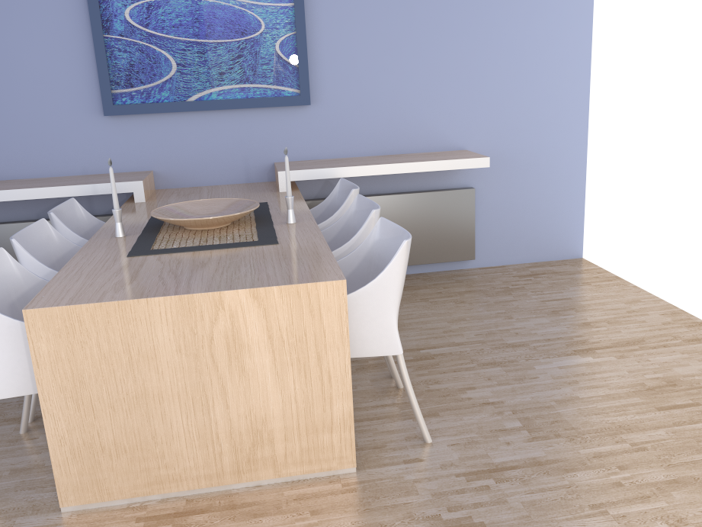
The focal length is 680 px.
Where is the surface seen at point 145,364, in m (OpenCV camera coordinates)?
(-0.66, 0.33, 2.19)

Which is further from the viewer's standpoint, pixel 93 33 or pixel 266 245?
pixel 93 33

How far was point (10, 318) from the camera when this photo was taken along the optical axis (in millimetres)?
2243

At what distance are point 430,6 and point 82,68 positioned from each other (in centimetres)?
217

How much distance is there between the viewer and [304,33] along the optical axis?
4.16 meters

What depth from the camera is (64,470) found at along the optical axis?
2237 mm

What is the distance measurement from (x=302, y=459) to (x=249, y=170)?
245 centimetres

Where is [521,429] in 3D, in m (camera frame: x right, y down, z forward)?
(0.67, 0.65, 2.63)

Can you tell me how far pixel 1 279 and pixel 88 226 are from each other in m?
1.21

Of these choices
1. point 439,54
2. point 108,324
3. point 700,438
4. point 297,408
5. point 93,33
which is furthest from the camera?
point 439,54

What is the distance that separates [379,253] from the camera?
280 centimetres

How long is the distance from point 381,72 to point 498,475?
9.29 ft

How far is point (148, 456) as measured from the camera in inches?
89.4

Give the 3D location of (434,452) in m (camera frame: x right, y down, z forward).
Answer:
(0.31, 0.70, 2.50)

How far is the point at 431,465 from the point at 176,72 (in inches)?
113

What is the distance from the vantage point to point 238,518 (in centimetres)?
219

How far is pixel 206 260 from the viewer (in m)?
2.55

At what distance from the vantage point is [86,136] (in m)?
4.19

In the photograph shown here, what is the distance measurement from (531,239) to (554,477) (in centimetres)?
273

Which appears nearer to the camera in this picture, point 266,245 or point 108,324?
point 108,324

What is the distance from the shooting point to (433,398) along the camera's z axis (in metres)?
2.92

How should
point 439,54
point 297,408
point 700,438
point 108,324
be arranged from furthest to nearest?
point 439,54, point 700,438, point 297,408, point 108,324

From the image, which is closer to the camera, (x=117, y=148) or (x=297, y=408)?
(x=297, y=408)
